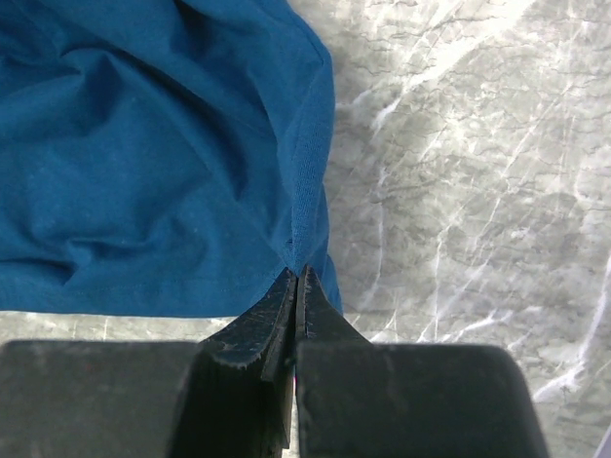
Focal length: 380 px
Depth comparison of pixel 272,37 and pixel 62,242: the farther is pixel 62,242.
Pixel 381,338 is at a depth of 230 millimeters.
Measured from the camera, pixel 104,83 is 214 millimeters away.
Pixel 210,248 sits 233 millimeters from the camera.
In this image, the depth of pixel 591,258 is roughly 203 millimeters.
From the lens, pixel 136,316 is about 249 millimeters away.
